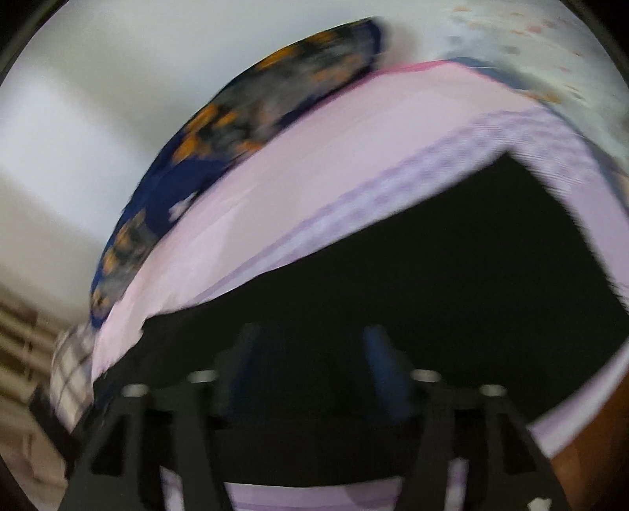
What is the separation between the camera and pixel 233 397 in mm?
66

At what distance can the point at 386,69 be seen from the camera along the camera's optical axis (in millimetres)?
350

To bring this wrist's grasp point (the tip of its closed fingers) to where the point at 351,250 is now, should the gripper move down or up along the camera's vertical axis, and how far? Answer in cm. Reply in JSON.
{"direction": "up", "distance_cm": 5.0}

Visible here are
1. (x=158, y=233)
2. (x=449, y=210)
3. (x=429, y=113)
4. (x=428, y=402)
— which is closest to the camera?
(x=428, y=402)

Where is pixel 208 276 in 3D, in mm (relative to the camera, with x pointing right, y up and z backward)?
(-137, -13, -299)

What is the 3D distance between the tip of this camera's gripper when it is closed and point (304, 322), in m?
0.044

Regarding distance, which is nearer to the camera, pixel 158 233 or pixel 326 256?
pixel 326 256

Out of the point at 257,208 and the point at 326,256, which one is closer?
the point at 326,256

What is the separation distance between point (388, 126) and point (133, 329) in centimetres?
57.0

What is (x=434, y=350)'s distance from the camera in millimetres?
119

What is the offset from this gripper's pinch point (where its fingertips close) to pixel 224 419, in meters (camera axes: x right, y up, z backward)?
(-0.027, -0.008, 0.073)

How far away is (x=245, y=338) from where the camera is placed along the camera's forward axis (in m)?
0.104

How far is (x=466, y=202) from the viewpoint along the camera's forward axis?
0.521 feet

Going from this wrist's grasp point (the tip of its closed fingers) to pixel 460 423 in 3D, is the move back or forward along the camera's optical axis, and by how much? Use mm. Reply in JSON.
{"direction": "back", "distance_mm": 75}

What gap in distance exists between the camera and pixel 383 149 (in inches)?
9.43

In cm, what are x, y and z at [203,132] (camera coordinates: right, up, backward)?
(-18.8, 23.1, -34.1)

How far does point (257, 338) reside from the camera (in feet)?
0.360

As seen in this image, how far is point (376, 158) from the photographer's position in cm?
23.9

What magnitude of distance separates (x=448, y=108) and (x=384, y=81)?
168 millimetres

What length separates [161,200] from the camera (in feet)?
1.299

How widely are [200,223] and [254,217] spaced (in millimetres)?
150

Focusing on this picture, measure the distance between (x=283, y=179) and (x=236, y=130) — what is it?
6.07 inches

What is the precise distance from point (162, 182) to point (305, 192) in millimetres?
307

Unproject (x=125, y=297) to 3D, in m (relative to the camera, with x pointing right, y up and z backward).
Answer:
(-0.478, -0.079, -0.479)

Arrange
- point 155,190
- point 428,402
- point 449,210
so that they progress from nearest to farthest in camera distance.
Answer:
1. point 428,402
2. point 449,210
3. point 155,190

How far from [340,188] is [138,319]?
447mm
